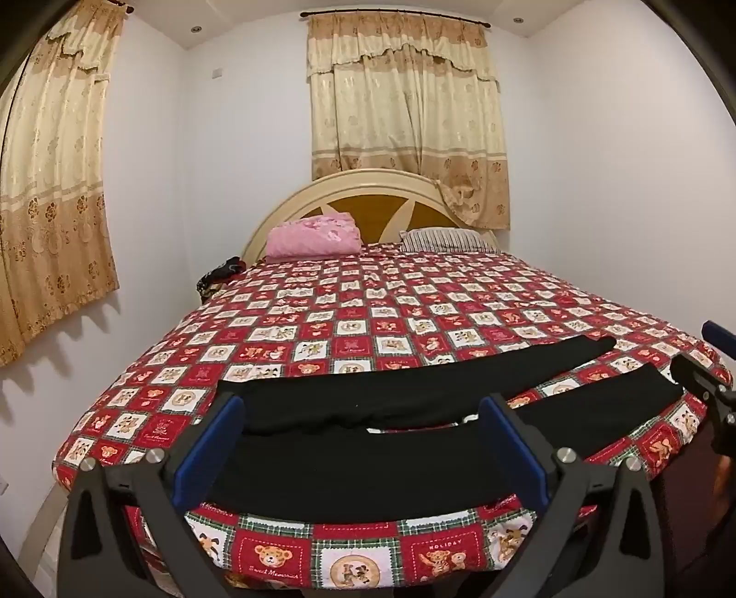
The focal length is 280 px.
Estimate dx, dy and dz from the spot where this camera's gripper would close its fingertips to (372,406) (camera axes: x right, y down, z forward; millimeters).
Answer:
(20, 110, 291)

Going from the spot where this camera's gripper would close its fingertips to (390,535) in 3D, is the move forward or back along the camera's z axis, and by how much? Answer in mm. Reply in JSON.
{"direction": "forward", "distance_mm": 108}

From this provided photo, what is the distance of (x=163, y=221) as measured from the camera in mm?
1611

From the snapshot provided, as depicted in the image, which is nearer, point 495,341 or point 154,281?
point 495,341

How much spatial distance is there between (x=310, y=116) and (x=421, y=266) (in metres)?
1.429

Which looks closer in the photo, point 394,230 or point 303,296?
point 303,296

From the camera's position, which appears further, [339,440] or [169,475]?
[339,440]

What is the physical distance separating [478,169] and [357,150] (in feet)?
2.955

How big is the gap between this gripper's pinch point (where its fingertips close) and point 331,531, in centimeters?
24.2

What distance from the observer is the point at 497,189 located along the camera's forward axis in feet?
5.908

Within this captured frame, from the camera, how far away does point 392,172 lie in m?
1.800

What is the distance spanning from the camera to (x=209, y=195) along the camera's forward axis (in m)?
1.843

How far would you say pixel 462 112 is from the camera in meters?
1.605

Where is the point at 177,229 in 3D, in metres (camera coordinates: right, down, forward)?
(-1.422, -0.662, 1.799)

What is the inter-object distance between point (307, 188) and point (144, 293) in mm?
1339

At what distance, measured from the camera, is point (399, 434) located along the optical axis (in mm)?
375

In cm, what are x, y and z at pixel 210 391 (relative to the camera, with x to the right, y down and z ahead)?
(-30.4, 15.8, 50.1)

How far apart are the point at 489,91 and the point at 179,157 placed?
253.1 cm

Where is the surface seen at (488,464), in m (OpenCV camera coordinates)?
(0.166, 0.194, 0.299)

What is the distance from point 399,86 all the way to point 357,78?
31.2cm

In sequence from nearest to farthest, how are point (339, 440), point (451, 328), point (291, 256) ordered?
point (339, 440)
point (451, 328)
point (291, 256)

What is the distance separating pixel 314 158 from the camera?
1.773 metres

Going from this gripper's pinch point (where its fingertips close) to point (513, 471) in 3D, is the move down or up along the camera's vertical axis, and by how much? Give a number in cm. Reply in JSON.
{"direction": "down", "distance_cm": 2.1}

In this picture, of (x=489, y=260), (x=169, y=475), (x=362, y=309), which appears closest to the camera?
(x=169, y=475)

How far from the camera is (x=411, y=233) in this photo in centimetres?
175.5

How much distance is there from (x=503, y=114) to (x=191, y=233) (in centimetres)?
271.6

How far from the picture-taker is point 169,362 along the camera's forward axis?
1.987ft
